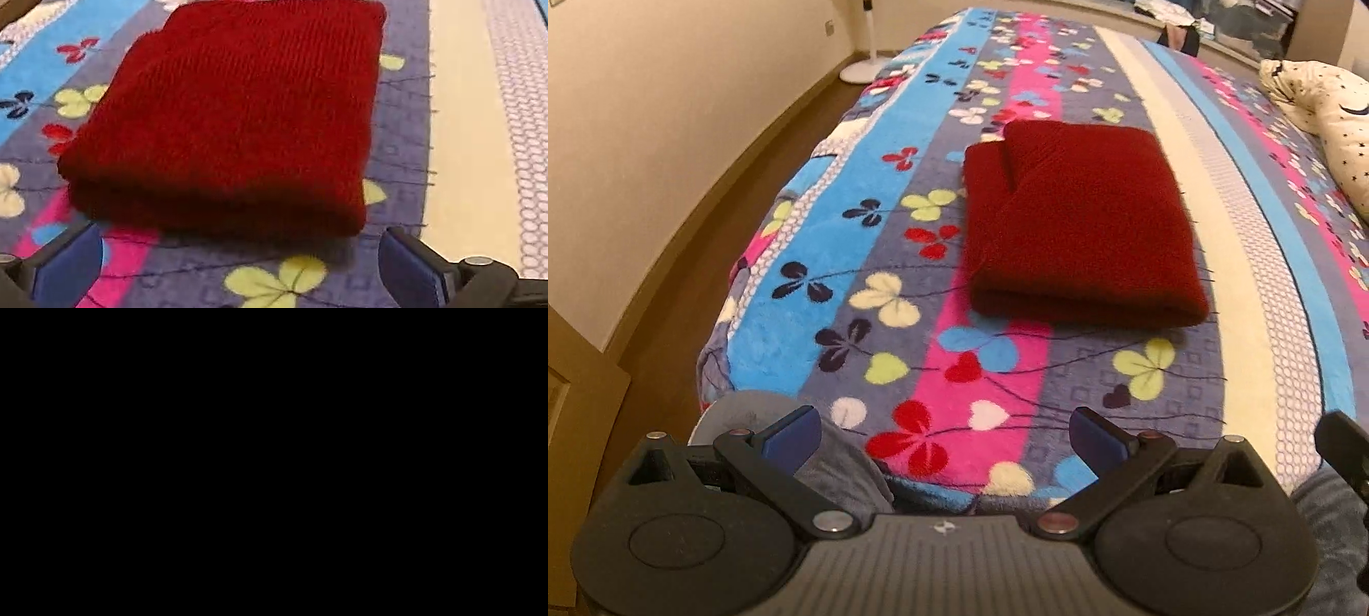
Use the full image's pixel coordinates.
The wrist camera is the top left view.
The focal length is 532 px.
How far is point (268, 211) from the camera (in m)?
0.413
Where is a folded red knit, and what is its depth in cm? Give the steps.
Position in the image: (239, 121)
Edge pixels: (99, 99), (371, 126)
Apparent span = sqrt((371 - 99)^2 + (126 - 99)^2) = 273 px
Real span ≈ 24.1 cm
Distance = focal length * real span / apparent span = 532 * 24.1 / 273 = 47.0 cm
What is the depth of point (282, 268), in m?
0.415
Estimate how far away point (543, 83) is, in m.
0.618
